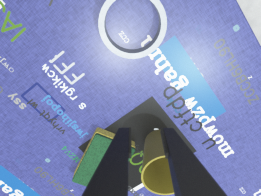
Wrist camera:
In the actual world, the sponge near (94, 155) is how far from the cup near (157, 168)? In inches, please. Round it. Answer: Looks like 4 in.
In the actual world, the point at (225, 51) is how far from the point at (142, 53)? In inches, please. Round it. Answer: Looks like 5 in.
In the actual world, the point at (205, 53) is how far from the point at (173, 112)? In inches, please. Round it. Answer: Looks like 4 in.
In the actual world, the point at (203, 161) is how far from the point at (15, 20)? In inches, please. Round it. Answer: Looks like 16 in.
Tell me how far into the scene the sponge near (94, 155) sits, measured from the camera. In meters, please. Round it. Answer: About 0.41 m from the camera.
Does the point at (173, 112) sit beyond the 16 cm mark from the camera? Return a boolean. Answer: true
